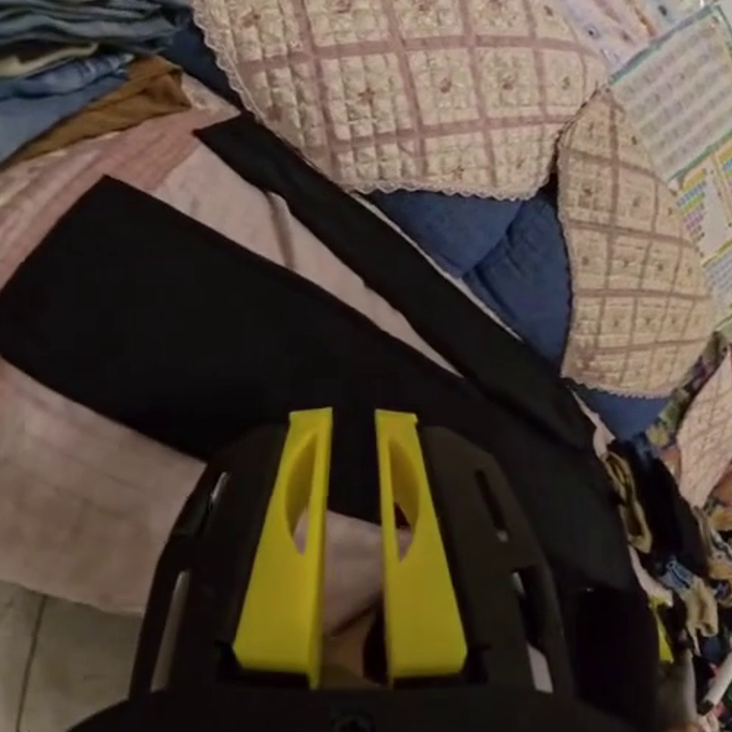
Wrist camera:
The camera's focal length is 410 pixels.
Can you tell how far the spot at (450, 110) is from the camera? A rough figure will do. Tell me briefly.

Along the camera's viewing axis, the spot at (450, 110) is 119 cm out.

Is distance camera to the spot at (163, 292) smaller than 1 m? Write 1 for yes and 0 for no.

1

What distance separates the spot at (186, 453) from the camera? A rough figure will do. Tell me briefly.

From the viewpoint of this photo, the spot at (186, 453) is 43 cm away.

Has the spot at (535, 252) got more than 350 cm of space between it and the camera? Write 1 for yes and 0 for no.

0

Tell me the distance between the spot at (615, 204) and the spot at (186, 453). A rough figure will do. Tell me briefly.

The straight-line distance between the spot at (615, 204) and the spot at (186, 453) is 186 cm.

